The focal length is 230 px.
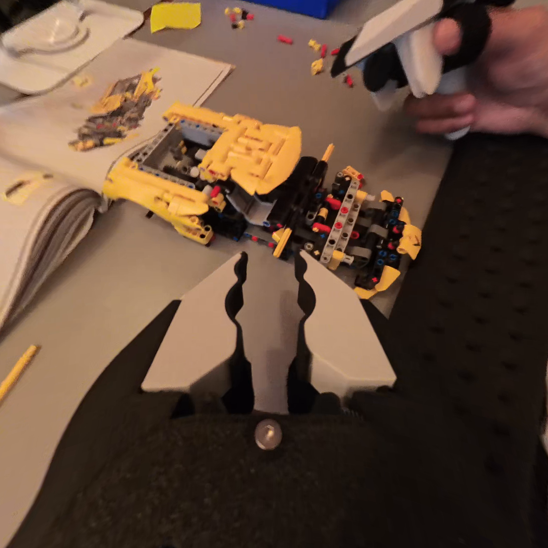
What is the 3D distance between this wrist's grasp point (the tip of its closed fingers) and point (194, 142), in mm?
159

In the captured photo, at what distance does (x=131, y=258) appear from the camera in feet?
0.689

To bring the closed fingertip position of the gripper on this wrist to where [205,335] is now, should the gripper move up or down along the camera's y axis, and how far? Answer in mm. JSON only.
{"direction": "down", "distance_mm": 35}

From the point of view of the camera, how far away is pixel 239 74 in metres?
0.310

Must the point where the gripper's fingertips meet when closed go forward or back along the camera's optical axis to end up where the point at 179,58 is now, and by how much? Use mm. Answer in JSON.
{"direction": "forward", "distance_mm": 173}

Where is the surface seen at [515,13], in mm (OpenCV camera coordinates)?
(163, -176, 155)

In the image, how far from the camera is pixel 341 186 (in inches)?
7.99

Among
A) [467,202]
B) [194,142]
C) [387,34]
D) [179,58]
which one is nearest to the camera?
[387,34]

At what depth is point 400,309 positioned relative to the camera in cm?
17.8

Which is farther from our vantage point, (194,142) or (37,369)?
(194,142)

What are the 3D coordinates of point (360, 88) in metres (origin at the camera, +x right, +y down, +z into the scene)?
(0.111, -0.237, 0.294)

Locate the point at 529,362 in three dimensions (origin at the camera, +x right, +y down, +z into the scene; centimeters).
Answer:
(16.8, 5.8, 15.2)

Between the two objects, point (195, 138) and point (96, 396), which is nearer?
point (96, 396)

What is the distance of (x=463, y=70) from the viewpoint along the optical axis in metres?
0.195

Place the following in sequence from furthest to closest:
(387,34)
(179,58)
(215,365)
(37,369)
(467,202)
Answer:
(179,58), (467,202), (37,369), (387,34), (215,365)

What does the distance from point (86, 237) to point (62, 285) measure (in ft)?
0.161

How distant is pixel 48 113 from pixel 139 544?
1.321 ft

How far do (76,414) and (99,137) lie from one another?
285mm

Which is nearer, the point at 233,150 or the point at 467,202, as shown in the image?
the point at 233,150

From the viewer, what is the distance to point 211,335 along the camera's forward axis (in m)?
0.077

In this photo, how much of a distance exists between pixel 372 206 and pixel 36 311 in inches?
11.61

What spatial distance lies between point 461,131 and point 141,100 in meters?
0.366

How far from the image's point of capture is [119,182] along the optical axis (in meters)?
0.186

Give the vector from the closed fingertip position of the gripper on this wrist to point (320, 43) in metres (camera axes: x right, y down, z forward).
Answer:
(0.068, -0.320, 0.181)

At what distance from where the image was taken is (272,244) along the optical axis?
0.204 metres

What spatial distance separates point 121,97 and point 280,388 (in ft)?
1.276

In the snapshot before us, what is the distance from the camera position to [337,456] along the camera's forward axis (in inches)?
1.83
